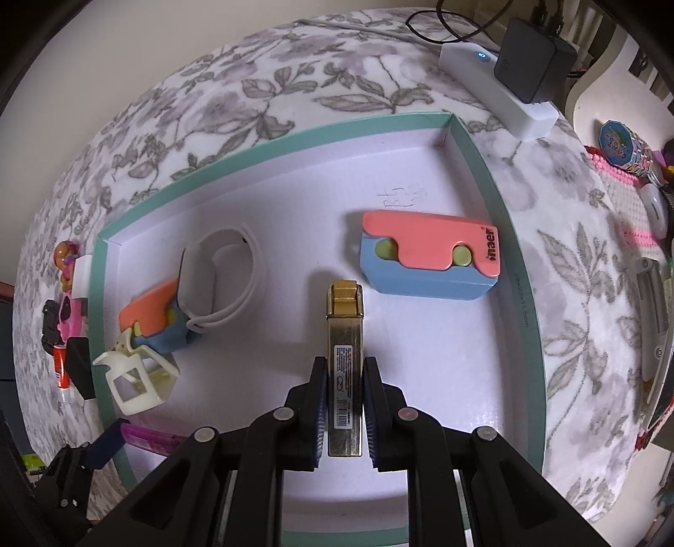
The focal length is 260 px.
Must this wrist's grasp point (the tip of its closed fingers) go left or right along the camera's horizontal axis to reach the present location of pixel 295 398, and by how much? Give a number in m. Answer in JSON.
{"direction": "left", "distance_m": 0.018}

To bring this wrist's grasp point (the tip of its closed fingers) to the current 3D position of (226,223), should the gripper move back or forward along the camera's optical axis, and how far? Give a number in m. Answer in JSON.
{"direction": "forward", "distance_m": 0.027}

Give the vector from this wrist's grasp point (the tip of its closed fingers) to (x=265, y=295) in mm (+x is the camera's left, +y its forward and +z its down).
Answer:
(45, 16, -37)

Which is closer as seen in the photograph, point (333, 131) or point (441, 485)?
point (441, 485)

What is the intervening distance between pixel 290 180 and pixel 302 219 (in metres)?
0.031

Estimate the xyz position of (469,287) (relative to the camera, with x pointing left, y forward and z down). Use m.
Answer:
(-0.061, 0.115, -0.004)

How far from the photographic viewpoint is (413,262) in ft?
0.383

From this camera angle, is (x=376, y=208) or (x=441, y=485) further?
(x=376, y=208)

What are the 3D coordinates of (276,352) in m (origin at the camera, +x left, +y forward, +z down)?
(0.036, 0.139, 0.032)

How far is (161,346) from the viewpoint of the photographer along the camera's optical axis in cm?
13.2

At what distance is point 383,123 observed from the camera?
0.127 meters

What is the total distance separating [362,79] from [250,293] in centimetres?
20.2

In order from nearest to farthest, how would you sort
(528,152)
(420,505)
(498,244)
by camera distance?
(420,505) → (498,244) → (528,152)

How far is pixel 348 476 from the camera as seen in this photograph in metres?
0.124

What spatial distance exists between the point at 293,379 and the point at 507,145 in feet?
0.726

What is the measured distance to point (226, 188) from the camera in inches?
6.17

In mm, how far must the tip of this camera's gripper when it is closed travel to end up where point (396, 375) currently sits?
28

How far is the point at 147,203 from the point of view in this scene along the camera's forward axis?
144 millimetres

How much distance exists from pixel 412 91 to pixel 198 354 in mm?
256

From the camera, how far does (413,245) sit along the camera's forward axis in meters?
0.118

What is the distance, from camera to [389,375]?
5.11 inches

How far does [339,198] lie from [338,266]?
4.3 cm

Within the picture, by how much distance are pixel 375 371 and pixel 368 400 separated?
13 millimetres

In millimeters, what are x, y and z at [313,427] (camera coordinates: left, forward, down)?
(9, 74, 41)

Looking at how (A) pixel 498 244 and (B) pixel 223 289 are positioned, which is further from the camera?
(B) pixel 223 289

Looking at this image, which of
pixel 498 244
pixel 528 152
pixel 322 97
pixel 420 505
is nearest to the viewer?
pixel 420 505

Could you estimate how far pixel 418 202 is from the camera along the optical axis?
0.142 meters
